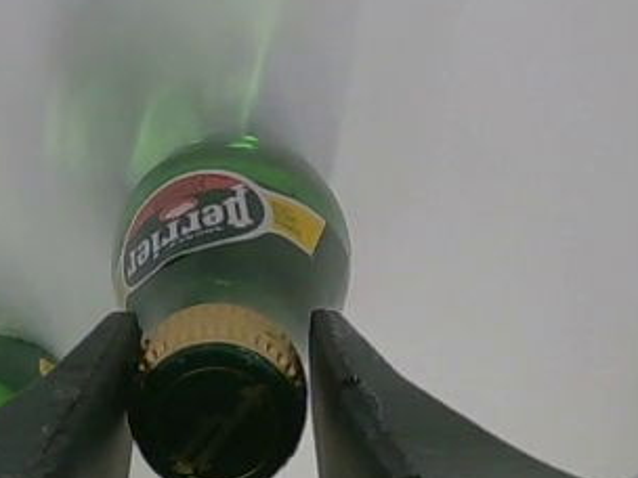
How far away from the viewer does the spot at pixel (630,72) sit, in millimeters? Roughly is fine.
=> 304 mm.
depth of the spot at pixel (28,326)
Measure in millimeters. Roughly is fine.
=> 302 mm.
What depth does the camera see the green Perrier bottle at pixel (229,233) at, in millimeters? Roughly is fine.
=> 179 mm.
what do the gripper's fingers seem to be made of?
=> they look like dark rubber or plastic.
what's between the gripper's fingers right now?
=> a green perrier bottle
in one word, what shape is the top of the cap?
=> round
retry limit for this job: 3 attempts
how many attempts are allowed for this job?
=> the limit is 3 attempts.
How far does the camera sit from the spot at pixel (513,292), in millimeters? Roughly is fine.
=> 316 mm.
